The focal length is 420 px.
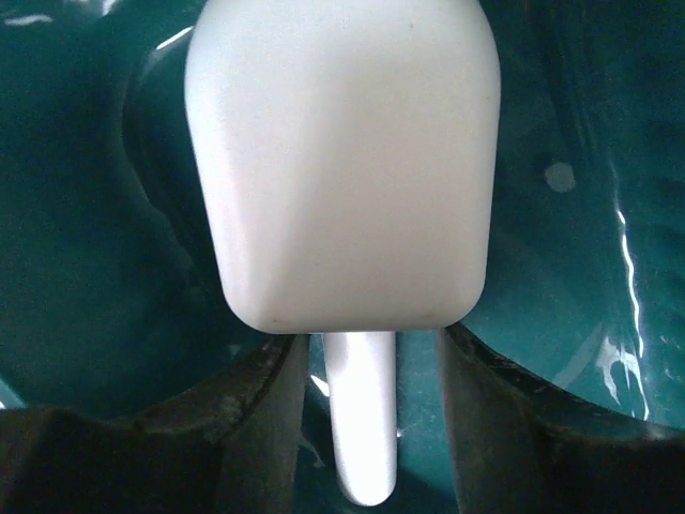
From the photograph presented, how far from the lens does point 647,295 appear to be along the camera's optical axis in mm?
127

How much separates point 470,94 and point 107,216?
3.77 inches

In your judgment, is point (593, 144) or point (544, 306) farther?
point (544, 306)

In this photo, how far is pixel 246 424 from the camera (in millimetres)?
72

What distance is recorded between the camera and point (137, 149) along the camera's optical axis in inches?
4.56

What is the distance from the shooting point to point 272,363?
0.101 meters

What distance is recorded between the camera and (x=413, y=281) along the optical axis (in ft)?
0.329

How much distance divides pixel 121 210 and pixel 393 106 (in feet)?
0.259

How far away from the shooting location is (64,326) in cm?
9.8

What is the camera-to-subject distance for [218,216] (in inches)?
3.75

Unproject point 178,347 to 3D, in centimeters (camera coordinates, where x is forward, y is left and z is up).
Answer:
(13.1, 5.2, -2.8)

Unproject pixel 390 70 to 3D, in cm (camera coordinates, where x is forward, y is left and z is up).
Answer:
(8.4, -1.0, 3.8)

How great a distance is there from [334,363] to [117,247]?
0.072 m

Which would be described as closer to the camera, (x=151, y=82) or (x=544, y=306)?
(x=151, y=82)

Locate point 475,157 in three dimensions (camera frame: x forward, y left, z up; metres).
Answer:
(0.093, -0.029, 0.022)

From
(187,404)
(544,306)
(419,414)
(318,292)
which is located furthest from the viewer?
(419,414)

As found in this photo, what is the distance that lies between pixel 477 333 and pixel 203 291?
0.298ft

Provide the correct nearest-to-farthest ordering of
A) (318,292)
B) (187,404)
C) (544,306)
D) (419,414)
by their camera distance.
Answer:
1. (187,404)
2. (318,292)
3. (544,306)
4. (419,414)

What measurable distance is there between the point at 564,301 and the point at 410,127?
0.081 m

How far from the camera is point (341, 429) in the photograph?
0.145 m

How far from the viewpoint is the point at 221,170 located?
0.090 m

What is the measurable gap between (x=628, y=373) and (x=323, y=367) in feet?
0.341
